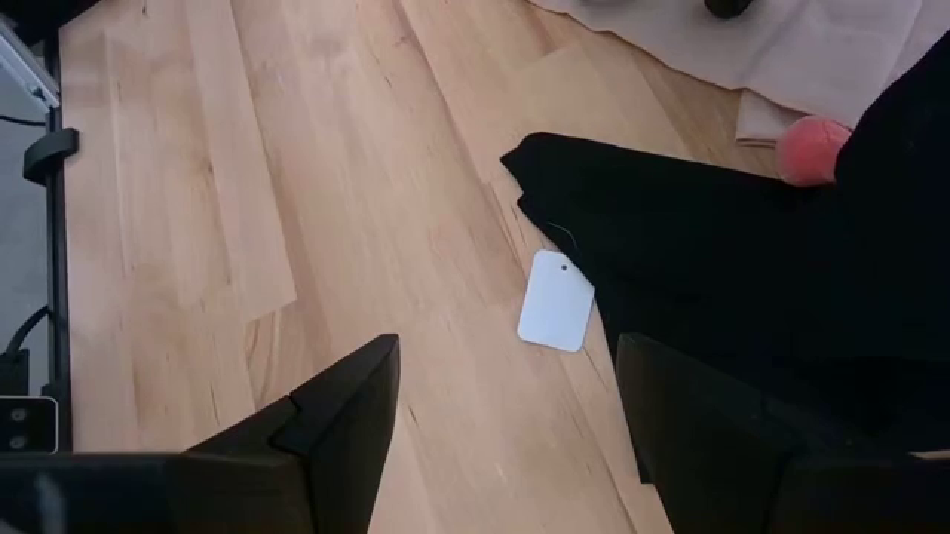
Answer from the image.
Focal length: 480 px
| the pink-red ball forward separation from fingertips along the gripper's axis | 13.3 centimetres |
| distance from fingertips to the white tag | 15.9 centimetres |
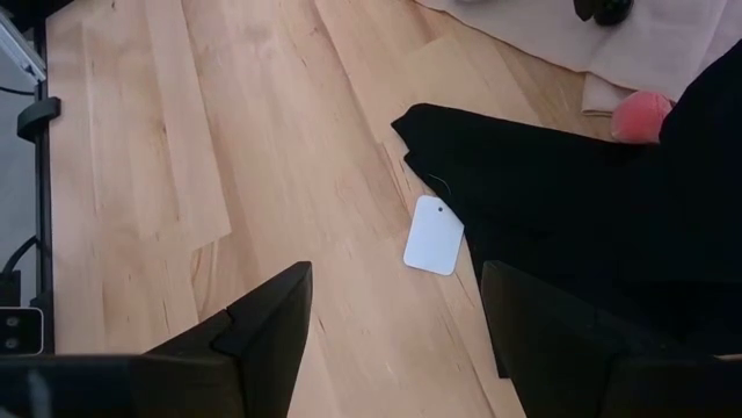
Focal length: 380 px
| the small white tag forward separation from fingertips along the gripper's axis | 14.5 centimetres |
